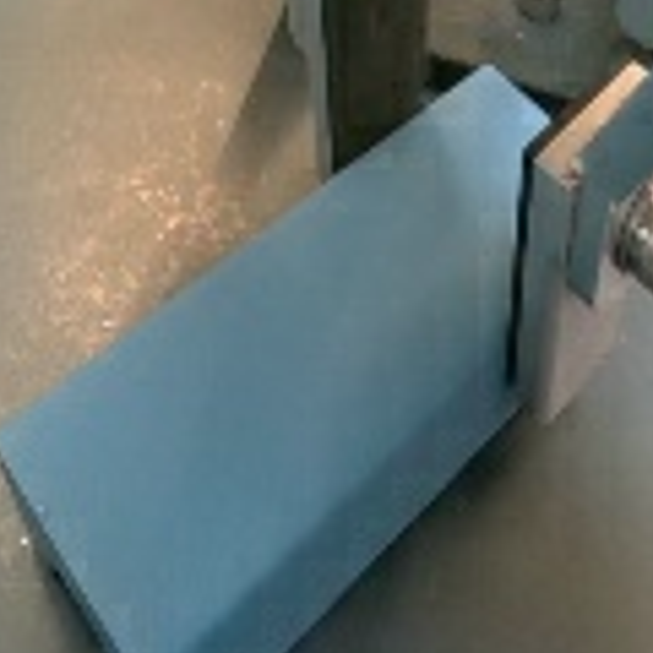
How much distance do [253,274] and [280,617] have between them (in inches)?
1.54

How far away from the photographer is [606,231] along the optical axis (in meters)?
0.10

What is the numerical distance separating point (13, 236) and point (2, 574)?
0.178 feet

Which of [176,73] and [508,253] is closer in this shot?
[508,253]

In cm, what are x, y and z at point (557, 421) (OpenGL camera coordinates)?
(4.2, -1.3, -14.9)

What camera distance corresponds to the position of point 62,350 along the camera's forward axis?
0.509 feet

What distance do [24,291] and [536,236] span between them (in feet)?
0.32

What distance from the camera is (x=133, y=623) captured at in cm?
10.6

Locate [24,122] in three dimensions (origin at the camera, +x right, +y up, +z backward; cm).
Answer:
(-6.1, 3.1, -18.3)

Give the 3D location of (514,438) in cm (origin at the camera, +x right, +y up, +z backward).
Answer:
(3.3, -1.5, -14.7)

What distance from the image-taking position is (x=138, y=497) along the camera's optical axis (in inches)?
4.48

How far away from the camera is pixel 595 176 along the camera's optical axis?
0.10 m

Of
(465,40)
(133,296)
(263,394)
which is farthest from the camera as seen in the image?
(465,40)

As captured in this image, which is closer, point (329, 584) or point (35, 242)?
point (329, 584)

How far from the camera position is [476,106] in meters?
0.15

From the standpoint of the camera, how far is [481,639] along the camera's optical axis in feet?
0.42

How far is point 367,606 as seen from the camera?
131 mm

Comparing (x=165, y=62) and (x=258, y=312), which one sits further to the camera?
(x=165, y=62)

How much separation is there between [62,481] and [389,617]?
1.99 inches

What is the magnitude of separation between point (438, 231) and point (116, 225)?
0.07m

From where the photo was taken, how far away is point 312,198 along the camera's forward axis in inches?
5.52

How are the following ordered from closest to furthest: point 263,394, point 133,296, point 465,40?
point 263,394 < point 133,296 < point 465,40

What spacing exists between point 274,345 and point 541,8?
10.4 cm
